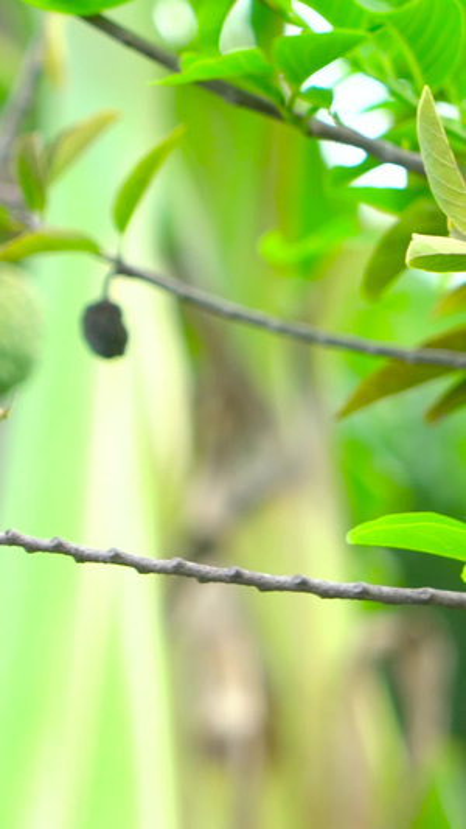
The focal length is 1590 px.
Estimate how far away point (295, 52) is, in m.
0.681
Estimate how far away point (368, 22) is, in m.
0.697
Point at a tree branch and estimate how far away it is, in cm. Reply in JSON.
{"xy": [261, 104], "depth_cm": 74.4}
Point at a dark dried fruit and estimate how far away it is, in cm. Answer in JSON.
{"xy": [104, 328], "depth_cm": 83.3}
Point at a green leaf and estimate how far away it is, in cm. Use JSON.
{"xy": [219, 67], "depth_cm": 68.9}
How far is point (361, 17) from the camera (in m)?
0.693
